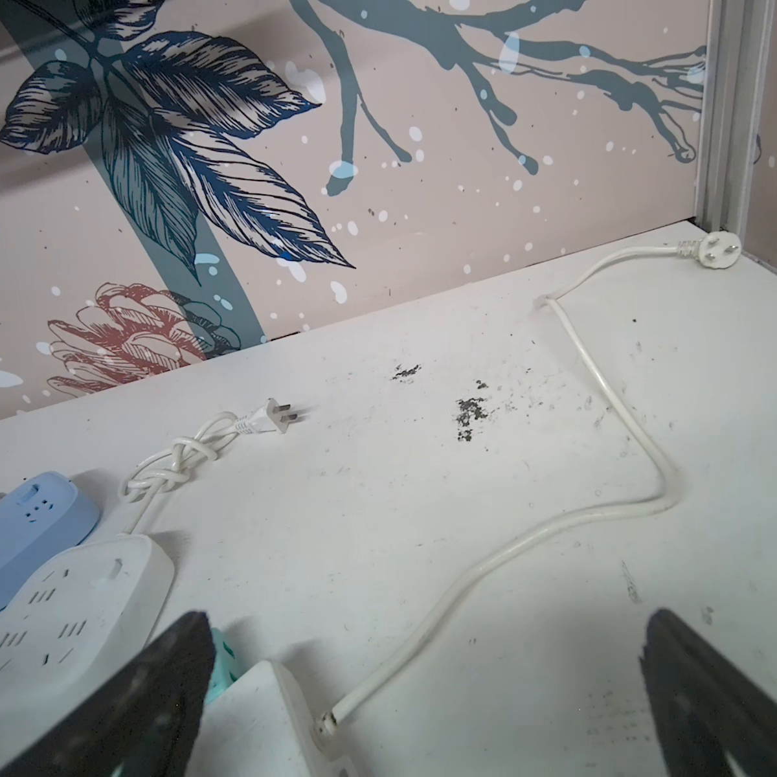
Turn this photo upside down. Is the gripper then to the left or right of the white square socket block located at column 74, row 627?
left
A tool is carried from the plug located at column 268, row 419 straight over to the white square socket block located at column 74, row 627. Does it head left or right in the picture?
left
